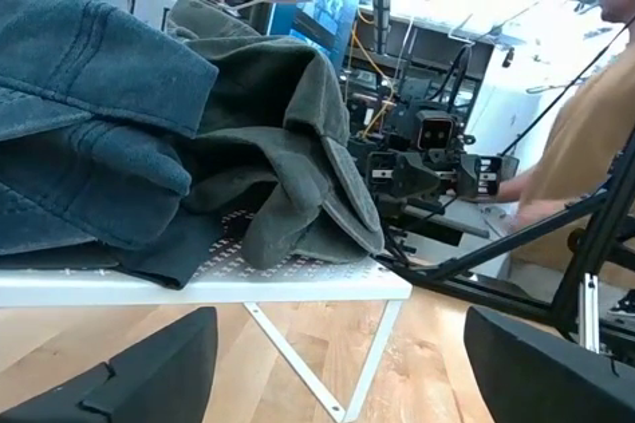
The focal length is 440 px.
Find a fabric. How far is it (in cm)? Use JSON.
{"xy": [273, 131], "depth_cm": 24.4}
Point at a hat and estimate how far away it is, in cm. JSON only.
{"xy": [83, 182], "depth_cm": 19.6}
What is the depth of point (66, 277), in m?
0.21
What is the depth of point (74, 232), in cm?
20.1
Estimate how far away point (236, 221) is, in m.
0.30
